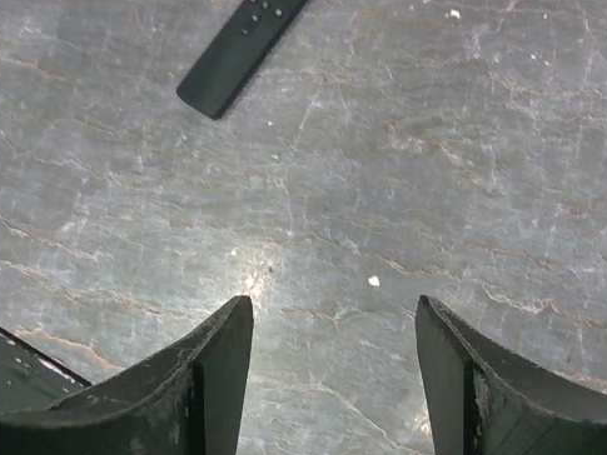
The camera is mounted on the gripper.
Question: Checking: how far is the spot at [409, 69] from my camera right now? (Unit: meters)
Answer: 0.349 meters

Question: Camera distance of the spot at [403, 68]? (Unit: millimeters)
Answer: 350 millimeters

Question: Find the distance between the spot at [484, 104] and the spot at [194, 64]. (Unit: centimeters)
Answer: 21.5 centimeters

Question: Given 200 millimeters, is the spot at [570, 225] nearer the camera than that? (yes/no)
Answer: no

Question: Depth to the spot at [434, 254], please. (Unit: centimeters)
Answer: 31.7 centimeters

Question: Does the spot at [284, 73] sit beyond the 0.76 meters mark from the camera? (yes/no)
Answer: no

